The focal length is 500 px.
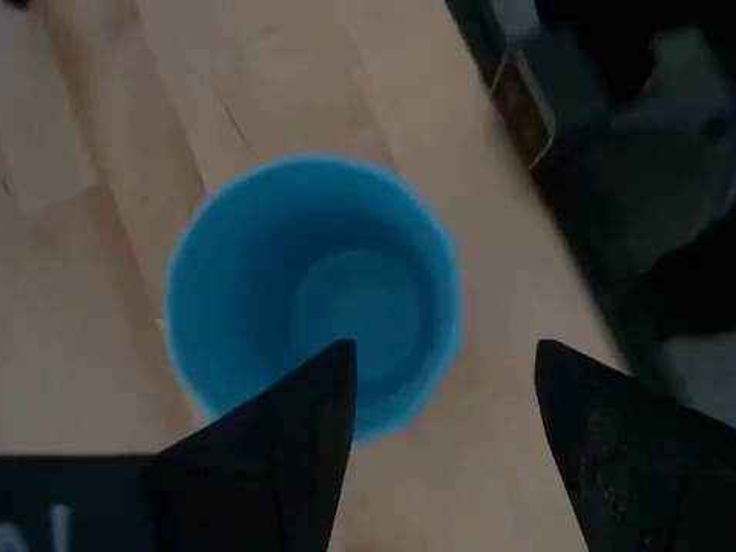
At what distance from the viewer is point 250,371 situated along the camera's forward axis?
0.176 m

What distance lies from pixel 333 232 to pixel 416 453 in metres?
0.112

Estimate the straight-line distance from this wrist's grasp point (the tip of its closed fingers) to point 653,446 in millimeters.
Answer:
50

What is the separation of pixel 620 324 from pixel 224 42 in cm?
25.1

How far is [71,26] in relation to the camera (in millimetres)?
281

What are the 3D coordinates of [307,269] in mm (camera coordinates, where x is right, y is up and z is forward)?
(-29, 3, 243)

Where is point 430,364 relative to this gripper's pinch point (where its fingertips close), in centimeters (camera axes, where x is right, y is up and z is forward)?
(0.2, -1.0, 5.8)

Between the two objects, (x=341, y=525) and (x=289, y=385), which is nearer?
(x=289, y=385)

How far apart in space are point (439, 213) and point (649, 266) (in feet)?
0.348

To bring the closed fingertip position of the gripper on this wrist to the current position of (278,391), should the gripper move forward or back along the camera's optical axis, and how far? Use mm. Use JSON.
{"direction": "back", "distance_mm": 27}

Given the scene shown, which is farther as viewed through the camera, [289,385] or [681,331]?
[681,331]

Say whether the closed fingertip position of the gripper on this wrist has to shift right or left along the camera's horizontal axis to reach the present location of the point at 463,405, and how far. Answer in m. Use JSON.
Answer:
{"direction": "right", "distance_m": 0.027}

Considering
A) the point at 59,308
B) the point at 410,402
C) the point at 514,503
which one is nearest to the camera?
the point at 410,402

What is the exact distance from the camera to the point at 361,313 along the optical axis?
239mm

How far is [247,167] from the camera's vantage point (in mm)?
262

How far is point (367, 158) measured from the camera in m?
0.256

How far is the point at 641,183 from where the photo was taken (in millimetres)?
235

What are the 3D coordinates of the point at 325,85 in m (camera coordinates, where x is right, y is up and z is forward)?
(-0.022, 0.100, 0.263)

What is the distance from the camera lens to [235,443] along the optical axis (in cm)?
6.4

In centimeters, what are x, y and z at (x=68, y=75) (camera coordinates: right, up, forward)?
(-16.0, 10.7, 27.8)

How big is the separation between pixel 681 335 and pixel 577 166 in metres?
0.097

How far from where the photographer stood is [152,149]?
269mm

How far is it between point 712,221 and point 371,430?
0.201 m

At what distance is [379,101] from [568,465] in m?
0.215

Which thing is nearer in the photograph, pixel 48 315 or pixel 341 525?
pixel 341 525

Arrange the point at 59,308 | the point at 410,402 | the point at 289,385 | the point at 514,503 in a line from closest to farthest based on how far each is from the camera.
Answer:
1. the point at 289,385
2. the point at 410,402
3. the point at 514,503
4. the point at 59,308

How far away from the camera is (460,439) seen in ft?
0.768
